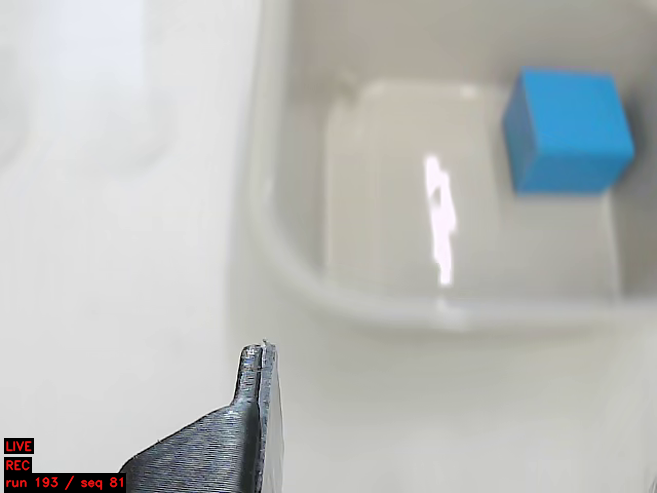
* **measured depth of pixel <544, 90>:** 32 cm
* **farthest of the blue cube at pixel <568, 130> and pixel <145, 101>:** pixel <145, 101>
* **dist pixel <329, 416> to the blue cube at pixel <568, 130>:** 17 cm
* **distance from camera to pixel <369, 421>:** 30 cm
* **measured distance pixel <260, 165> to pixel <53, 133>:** 17 cm
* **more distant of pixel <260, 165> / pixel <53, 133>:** pixel <53, 133>
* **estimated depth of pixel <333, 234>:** 33 cm
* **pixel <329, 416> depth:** 30 cm
